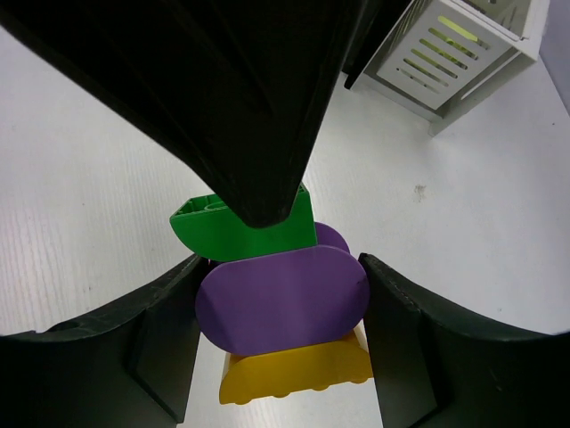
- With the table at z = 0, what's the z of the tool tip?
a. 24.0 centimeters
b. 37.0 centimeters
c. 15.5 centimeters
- c. 15.5 centimeters
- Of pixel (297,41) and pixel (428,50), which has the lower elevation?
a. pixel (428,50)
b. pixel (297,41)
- a. pixel (428,50)
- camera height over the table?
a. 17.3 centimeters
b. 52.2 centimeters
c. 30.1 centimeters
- c. 30.1 centimeters
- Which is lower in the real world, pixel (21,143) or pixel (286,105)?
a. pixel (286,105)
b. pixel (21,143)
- b. pixel (21,143)
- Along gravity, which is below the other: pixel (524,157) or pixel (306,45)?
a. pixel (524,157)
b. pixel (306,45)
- a. pixel (524,157)
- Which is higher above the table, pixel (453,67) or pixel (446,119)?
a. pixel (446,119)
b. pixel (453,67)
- b. pixel (453,67)
